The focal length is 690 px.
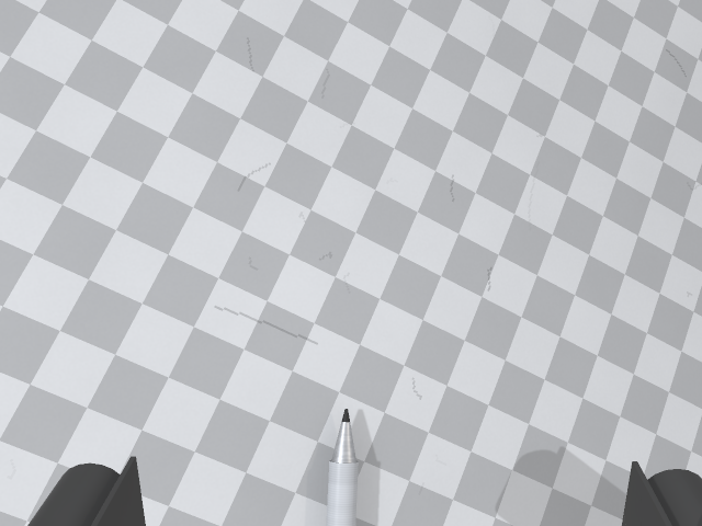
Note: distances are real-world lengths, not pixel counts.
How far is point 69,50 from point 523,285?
13.6cm

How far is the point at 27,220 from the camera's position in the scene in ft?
0.55

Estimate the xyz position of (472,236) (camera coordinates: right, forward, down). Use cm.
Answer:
(3.5, 19.5, -0.8)

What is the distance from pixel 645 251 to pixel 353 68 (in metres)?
0.10

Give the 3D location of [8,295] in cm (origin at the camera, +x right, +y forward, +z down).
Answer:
(-7.9, 16.4, 0.8)

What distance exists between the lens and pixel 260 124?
0.18 m

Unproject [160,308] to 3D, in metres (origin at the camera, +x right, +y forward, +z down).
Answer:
(-0.047, 0.172, 0.011)

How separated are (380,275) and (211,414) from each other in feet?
0.18

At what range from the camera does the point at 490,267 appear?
19.5cm

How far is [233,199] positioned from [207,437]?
6.0 centimetres

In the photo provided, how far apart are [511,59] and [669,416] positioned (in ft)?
0.39

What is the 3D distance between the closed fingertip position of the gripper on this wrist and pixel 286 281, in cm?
9.7

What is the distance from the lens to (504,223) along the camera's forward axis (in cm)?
19.8

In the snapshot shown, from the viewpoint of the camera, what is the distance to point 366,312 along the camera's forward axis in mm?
184

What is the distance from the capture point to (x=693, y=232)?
21.4 cm

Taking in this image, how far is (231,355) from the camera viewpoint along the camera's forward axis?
0.17 metres

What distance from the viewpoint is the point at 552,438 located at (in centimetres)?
19.3

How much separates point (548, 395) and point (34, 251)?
140 mm

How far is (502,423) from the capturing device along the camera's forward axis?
190 millimetres
